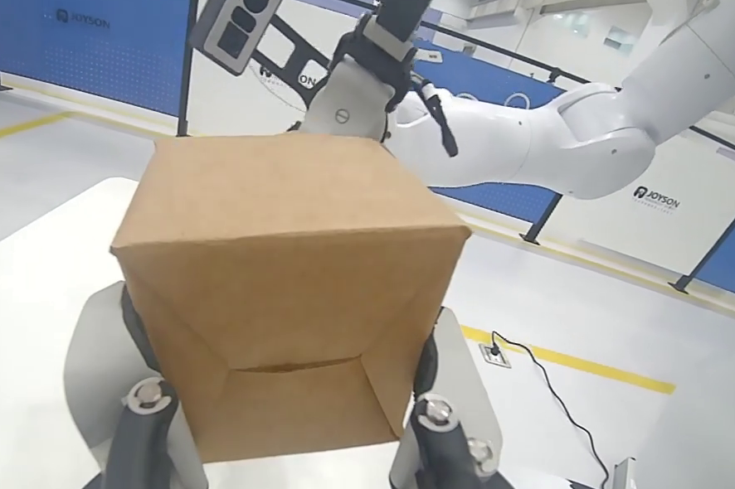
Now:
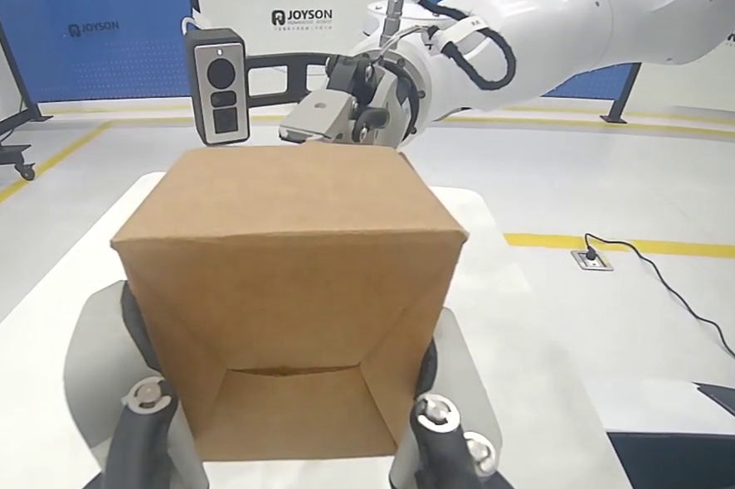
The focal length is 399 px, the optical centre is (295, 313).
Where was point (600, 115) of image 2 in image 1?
[519, 233]
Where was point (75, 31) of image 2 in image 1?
[62, 16]
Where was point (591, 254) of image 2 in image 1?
[495, 350]
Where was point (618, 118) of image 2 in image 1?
[533, 239]
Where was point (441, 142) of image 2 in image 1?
hidden
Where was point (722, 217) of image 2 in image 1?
[604, 340]
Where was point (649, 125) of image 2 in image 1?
[558, 251]
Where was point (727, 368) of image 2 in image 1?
[594, 472]
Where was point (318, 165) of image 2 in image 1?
moved
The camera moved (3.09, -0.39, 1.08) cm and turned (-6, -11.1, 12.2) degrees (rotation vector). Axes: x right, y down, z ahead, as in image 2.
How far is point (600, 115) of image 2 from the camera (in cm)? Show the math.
Same point in image 1: (519, 233)
Lens distortion: too large to triangulate
Depth ≈ 272.4 cm
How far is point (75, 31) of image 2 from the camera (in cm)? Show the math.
Same point in image 1: (62, 16)
Lens distortion: too large to triangulate
Depth ≈ 275.7 cm
